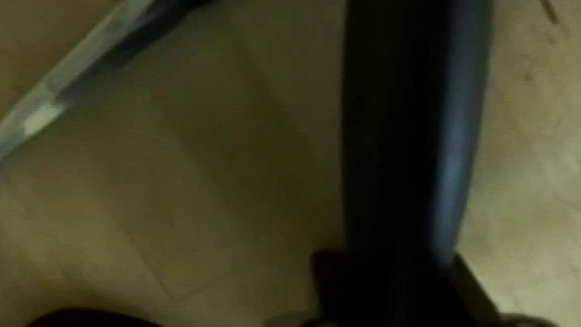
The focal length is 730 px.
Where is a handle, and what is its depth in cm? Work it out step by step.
Pixel: (419, 6)
Endpoints: (344, 100), (480, 111)
Apparent span = sqrt((480 - 344)**2 + (111 - 100)**2) = 136 px
Actual span ~ 2.3 cm
Depth = focal length * actual span / apparent span = 730 * 2.3 / 136 = 12.3 cm
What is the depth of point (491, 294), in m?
0.172
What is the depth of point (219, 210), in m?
0.166
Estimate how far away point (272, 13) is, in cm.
14.9
